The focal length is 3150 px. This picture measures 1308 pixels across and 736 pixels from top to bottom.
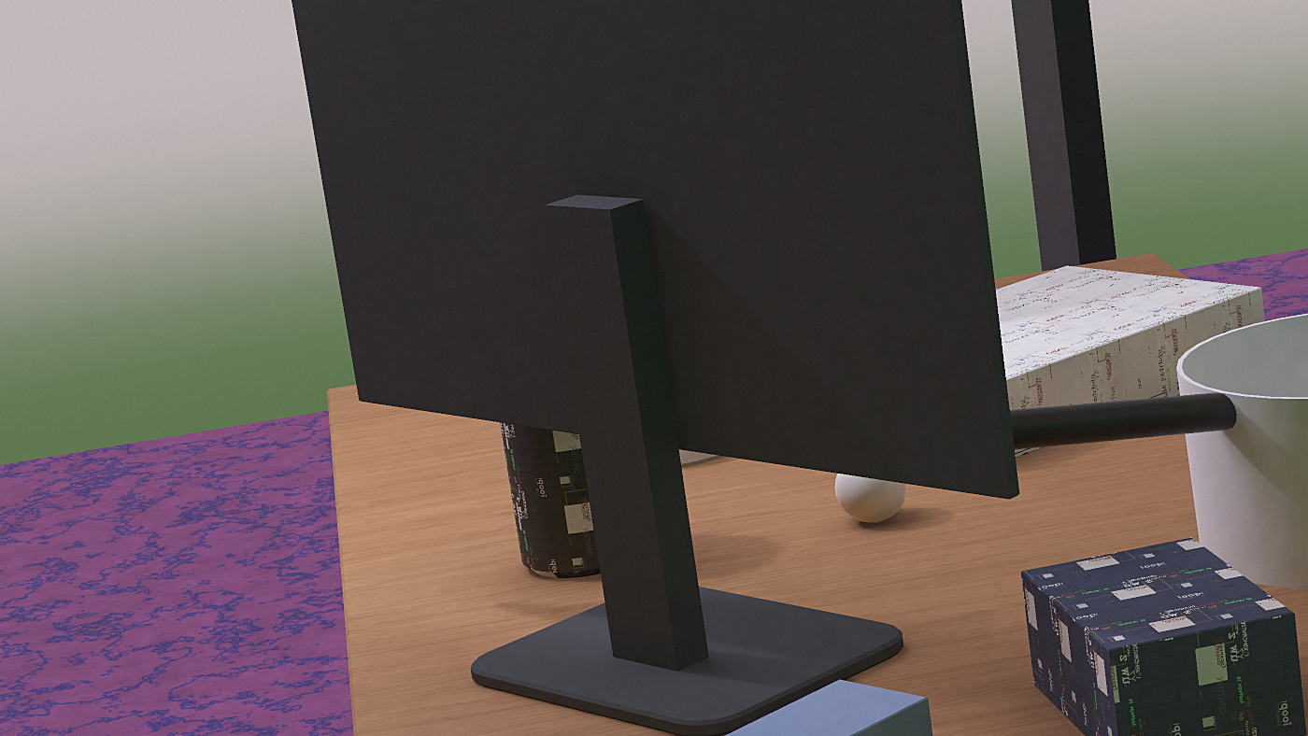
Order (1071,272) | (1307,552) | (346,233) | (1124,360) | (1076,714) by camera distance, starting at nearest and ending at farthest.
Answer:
(1076,714) < (1307,552) < (346,233) < (1124,360) < (1071,272)

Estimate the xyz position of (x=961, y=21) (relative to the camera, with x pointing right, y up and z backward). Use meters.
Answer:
(0.151, 0.170, -1.546)

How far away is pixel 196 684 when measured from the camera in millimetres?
4880

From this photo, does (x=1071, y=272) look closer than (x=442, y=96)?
No

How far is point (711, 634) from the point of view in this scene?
1846 mm

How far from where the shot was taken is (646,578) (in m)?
1.791

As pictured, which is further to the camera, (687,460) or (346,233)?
(687,460)

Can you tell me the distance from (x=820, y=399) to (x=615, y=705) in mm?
216

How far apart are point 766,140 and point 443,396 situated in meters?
0.358

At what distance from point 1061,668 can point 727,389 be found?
24.1 cm

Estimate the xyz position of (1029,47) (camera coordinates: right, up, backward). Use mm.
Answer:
(480, 411, -4033)

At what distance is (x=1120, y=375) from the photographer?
2.200m

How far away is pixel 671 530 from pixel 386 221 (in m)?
0.291

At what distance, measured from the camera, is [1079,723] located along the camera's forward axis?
1641mm

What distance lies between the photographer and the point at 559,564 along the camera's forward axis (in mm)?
2018

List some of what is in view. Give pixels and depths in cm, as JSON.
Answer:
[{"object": "box", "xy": [1163, 645], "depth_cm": 156.9}]

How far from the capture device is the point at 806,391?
169.0 centimetres

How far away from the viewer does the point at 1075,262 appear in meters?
3.971
